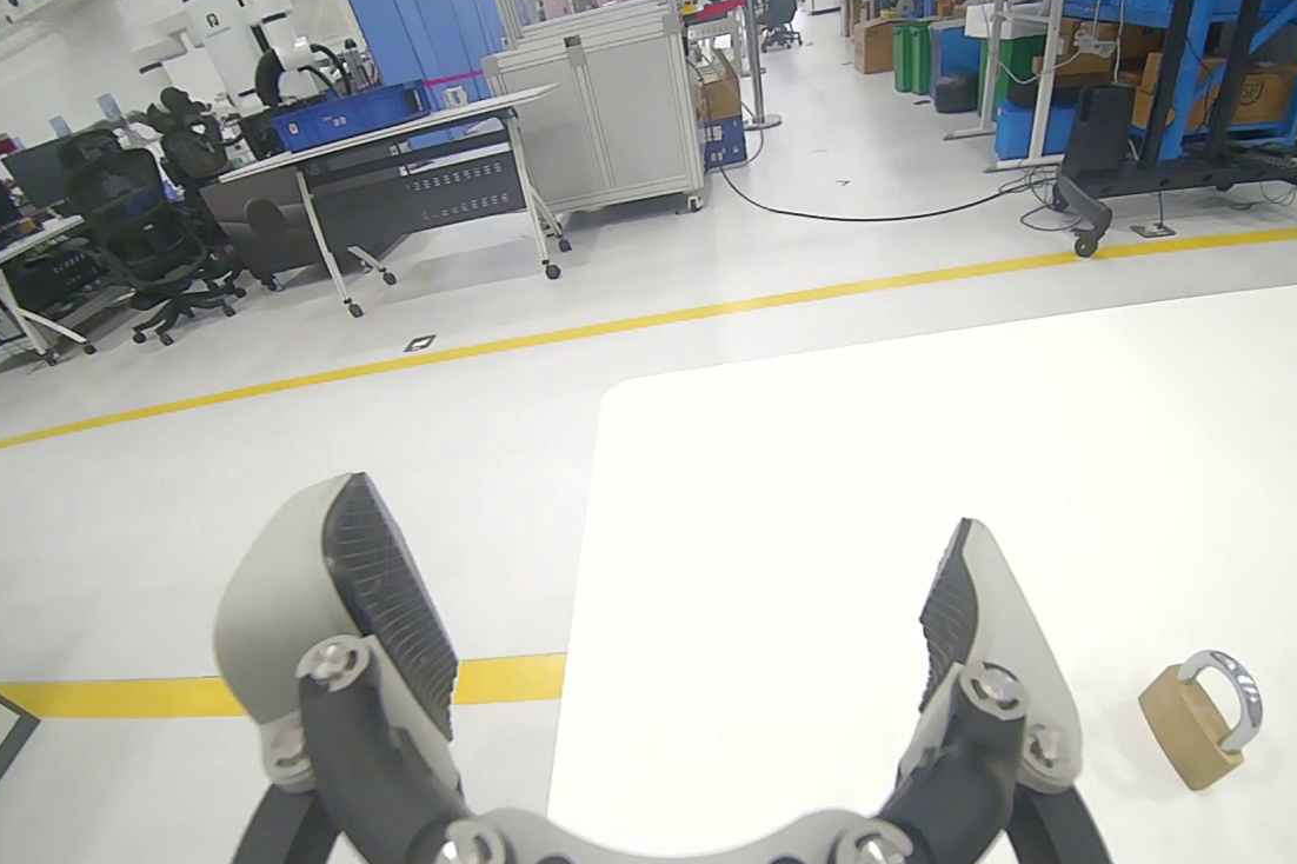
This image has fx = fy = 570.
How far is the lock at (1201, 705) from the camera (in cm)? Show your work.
Physical size ≈ 4.4 cm
Endpoints: (1174, 665), (1240, 764)
Apparent size = sqrt((1240 - 1174)^2 + (764 - 665)^2) = 119 px
Depth = focal length * physical size / apparent size = 570 * 4.4 / 119 = 21.1 cm
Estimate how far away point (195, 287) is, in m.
3.384
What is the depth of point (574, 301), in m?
2.523
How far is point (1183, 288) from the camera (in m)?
1.744
